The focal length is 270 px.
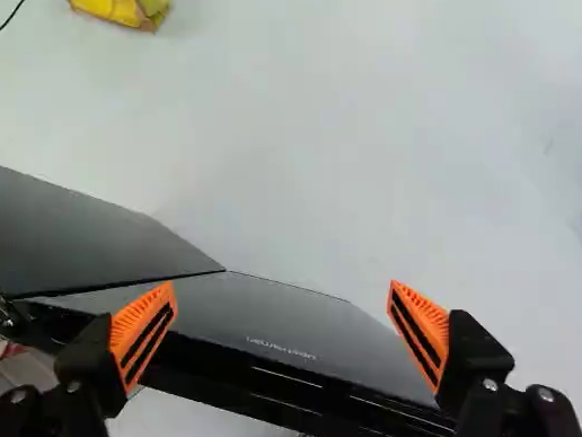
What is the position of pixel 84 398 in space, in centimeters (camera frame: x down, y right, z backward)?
(6.7, -7.8, -9.4)

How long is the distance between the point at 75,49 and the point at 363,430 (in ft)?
5.57

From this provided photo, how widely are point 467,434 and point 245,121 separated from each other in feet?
3.83

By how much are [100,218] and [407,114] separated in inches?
44.46

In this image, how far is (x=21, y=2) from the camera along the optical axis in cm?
122.8

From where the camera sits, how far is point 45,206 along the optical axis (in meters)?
0.45

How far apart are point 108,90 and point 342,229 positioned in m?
1.16

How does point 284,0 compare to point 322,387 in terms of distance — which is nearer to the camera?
point 322,387

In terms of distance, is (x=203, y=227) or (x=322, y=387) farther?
(x=203, y=227)

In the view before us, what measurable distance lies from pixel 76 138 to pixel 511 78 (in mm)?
1841

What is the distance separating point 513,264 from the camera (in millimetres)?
1019

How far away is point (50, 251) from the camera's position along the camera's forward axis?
0.32 metres

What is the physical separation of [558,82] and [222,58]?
1.41 m

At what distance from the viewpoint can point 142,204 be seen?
1067 mm

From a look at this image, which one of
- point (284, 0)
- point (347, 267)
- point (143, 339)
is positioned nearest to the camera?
point (143, 339)

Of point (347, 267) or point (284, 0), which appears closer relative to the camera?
point (347, 267)

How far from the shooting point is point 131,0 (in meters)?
1.07

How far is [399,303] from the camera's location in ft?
0.54

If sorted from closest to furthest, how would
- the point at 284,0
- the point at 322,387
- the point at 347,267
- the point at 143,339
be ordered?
the point at 143,339 → the point at 322,387 → the point at 347,267 → the point at 284,0

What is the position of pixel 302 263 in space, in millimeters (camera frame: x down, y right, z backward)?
(173, 44, -1022)

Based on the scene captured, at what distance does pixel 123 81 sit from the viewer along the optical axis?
115.7cm

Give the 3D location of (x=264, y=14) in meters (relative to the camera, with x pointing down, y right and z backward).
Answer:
(-0.896, -0.118, -1.207)

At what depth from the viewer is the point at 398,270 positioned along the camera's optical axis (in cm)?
101.6
